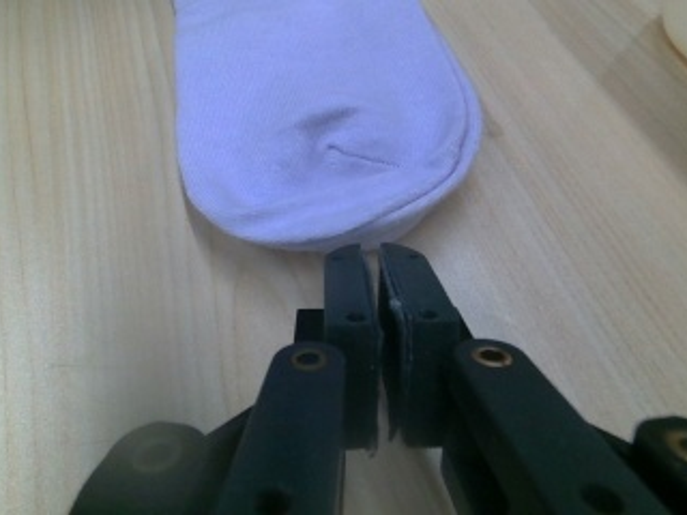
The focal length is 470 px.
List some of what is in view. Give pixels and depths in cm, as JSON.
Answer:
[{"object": "sock", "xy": [327, 119], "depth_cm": 12.6}]

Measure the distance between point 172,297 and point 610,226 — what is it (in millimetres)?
115

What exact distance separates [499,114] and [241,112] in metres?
0.077

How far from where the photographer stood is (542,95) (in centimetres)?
14.4

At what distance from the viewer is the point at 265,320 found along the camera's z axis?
0.378ft

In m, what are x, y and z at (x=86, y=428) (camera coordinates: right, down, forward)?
(-0.059, 0.039, 0.105)

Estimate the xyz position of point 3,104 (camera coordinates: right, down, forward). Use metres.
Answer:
(-0.116, -0.052, 0.154)

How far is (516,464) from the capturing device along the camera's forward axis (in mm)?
52

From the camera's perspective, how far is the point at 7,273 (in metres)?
0.124

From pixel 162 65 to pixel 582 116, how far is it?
0.449ft

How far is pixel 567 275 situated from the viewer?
117 mm

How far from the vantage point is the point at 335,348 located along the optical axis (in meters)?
0.071

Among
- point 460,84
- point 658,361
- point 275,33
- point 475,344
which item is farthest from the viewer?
point 275,33

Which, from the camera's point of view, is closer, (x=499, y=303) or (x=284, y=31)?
(x=499, y=303)

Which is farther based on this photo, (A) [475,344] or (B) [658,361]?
(B) [658,361]

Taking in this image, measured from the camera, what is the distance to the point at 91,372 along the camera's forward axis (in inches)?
4.36

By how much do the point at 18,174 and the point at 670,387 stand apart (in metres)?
0.184

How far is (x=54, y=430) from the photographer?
0.105 m
